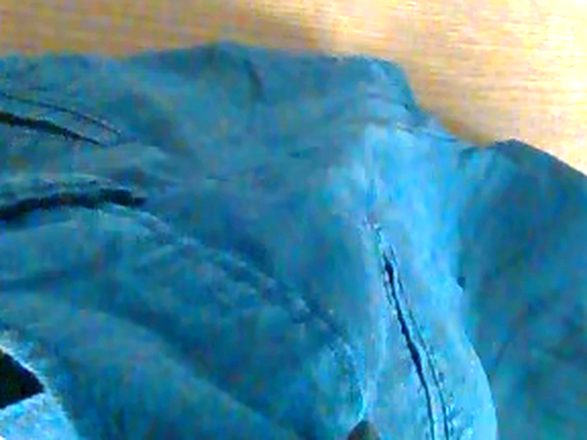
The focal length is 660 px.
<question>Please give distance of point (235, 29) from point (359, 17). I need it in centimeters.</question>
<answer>7.9</answer>
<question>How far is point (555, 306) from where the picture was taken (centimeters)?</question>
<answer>41.8</answer>
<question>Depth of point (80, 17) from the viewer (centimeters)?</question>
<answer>37.9</answer>
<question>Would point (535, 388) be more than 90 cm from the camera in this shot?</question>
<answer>No.</answer>
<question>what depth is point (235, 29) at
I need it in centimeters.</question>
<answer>39.6</answer>
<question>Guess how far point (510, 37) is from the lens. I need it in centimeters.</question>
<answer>43.2</answer>
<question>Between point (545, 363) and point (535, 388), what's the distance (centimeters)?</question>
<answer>1.7</answer>
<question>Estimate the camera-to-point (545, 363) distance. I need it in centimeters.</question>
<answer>41.7</answer>
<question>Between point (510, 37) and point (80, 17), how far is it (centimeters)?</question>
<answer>26.9</answer>
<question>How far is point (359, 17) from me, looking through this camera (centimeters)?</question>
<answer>41.2</answer>
